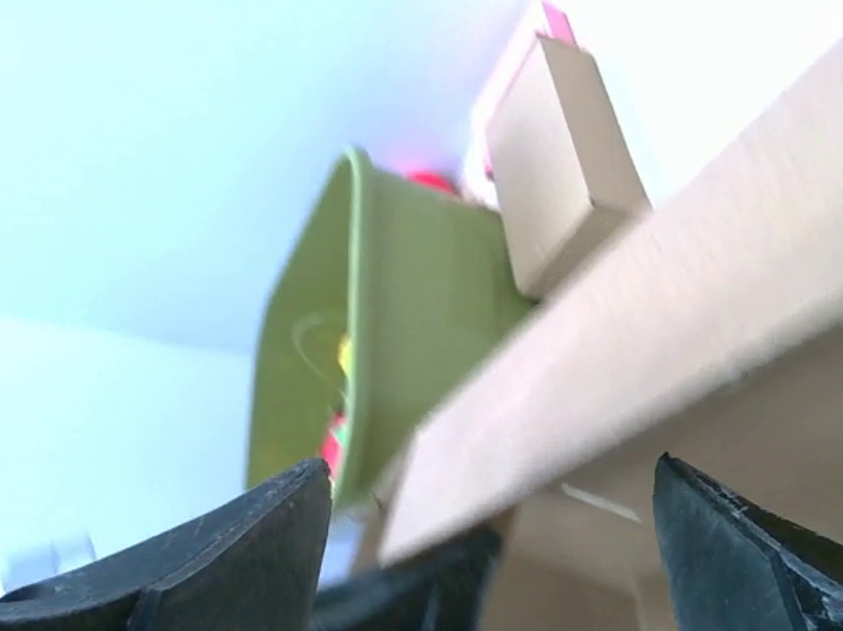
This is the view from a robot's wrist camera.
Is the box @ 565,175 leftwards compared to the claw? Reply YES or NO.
NO.
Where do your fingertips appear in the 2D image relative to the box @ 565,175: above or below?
Below.
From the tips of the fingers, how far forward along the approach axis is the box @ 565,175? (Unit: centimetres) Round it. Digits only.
30
